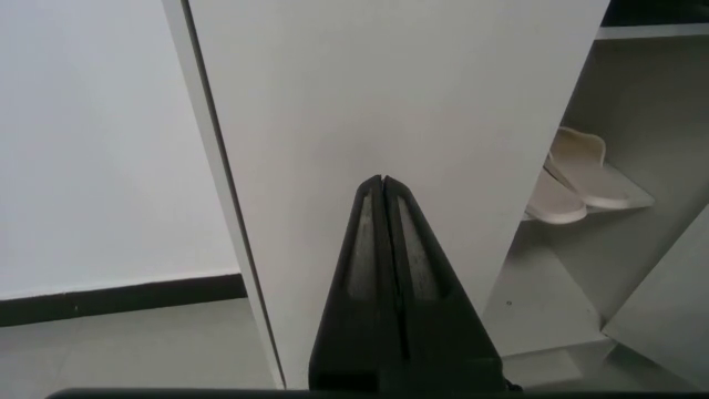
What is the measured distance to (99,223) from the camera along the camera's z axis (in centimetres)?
62.7

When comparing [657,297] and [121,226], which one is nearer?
[657,297]

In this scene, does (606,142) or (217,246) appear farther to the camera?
(217,246)

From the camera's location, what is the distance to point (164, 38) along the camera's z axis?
1.554 ft

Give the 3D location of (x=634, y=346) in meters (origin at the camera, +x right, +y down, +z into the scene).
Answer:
(0.431, 0.221, 0.547)

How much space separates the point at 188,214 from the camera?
64.8 centimetres

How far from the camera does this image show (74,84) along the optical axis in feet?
1.61

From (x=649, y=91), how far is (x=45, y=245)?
985mm

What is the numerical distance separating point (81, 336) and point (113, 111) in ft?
1.57

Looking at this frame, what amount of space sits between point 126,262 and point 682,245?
0.89 metres

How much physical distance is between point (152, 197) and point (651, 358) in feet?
2.74

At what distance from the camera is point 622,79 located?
20.44 inches

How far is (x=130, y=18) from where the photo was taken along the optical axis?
1.498ft

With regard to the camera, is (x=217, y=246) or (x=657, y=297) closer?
(x=657, y=297)

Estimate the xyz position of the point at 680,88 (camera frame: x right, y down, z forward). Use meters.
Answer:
(0.406, -0.142, 0.443)

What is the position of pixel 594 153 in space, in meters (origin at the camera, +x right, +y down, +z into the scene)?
(0.359, -0.073, 0.534)

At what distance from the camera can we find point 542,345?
0.57 m

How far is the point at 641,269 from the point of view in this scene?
0.52 m

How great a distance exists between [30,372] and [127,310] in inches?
6.89

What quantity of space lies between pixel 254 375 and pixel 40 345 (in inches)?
16.75

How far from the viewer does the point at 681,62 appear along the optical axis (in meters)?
0.44
